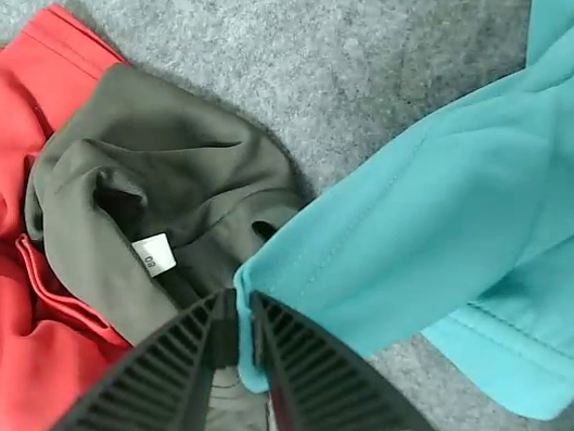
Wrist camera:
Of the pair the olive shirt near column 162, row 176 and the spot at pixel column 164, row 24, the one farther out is the spot at pixel column 164, row 24.
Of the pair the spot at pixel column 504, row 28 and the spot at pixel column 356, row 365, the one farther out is the spot at pixel column 504, row 28.
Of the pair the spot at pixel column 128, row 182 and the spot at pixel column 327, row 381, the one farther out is the spot at pixel column 128, row 182.
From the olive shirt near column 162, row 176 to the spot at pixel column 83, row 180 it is 4.8 centimeters.
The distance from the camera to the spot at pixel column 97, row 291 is 19.0 centimeters.
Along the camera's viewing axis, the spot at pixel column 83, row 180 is 17.9 centimeters out.
